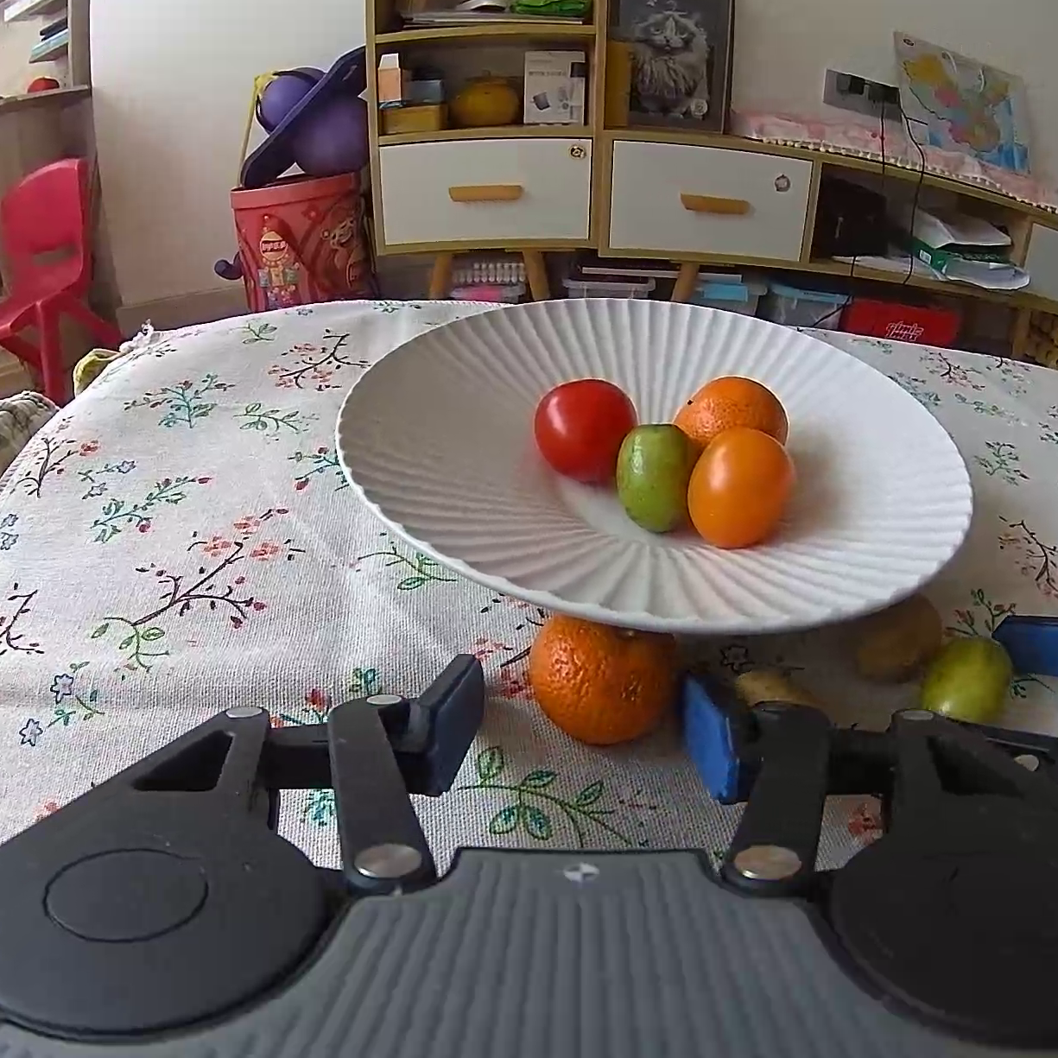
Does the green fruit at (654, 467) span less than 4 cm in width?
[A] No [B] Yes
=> B
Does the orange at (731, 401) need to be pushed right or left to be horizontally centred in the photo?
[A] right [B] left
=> B
